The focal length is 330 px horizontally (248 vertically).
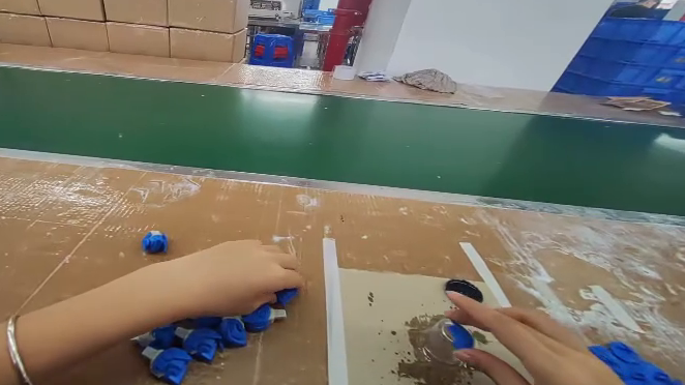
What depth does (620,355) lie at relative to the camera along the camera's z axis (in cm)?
40.9

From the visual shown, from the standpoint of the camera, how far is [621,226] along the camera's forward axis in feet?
2.077

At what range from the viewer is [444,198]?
1.959ft

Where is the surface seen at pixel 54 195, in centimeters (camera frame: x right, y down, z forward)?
(-40.0, 1.2, 39.7)

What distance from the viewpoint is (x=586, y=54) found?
6.179 feet

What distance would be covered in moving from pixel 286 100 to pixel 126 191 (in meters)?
1.534

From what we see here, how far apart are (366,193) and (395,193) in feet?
0.159

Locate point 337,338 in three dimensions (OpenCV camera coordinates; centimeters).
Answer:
(-1.0, 16.8, 34.0)

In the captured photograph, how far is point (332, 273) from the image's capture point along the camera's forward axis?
401 millimetres

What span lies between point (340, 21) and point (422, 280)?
1913mm

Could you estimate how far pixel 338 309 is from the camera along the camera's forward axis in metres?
0.367

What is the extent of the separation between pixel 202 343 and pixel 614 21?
2.528 m

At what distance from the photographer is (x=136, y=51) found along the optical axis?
1.288 m

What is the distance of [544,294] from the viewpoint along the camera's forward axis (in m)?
0.458

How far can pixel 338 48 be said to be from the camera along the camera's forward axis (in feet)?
6.078

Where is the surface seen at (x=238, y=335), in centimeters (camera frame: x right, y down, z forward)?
(-9.2, 16.0, 30.7)

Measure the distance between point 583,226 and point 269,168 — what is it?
151.8 cm

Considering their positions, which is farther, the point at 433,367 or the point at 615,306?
the point at 615,306

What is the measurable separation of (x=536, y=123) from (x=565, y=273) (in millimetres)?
1503
